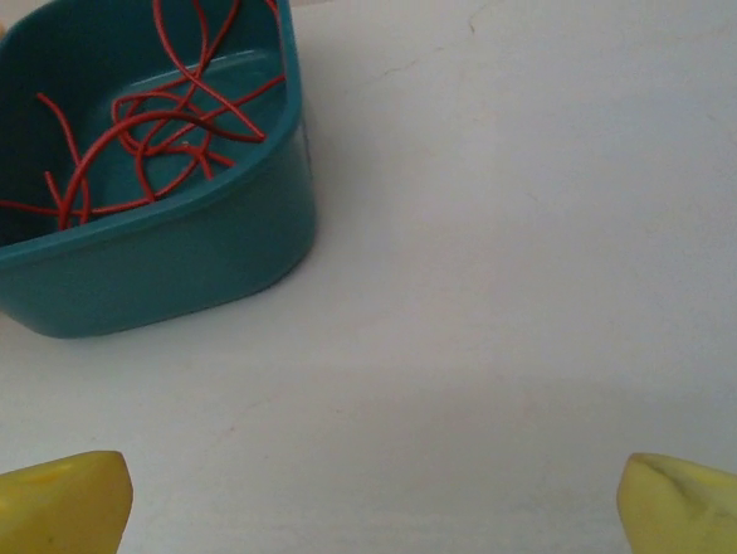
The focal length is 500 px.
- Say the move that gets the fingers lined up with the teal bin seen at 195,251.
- 6.3 cm left; 1.0 cm up
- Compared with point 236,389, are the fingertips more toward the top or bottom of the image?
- bottom
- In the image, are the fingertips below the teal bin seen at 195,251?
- yes
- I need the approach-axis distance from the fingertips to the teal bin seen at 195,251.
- 9.4 cm
